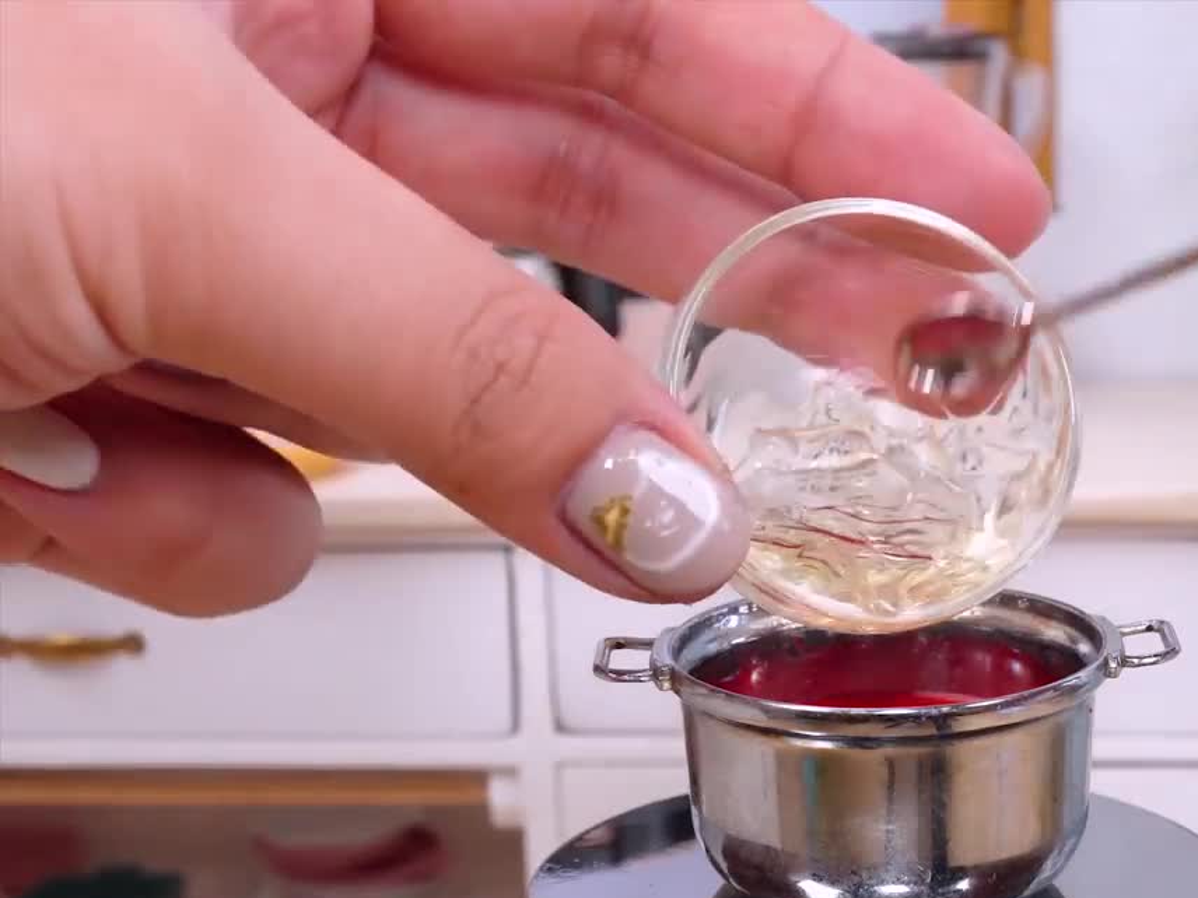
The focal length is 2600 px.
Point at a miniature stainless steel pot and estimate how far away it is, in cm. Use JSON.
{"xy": [893, 775], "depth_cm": 20.7}
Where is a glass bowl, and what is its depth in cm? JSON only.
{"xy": [861, 425], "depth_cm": 22.1}
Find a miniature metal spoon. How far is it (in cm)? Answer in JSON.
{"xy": [1004, 333], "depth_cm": 21.2}
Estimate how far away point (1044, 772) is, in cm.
21.1
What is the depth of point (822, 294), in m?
0.221
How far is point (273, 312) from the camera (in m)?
0.182
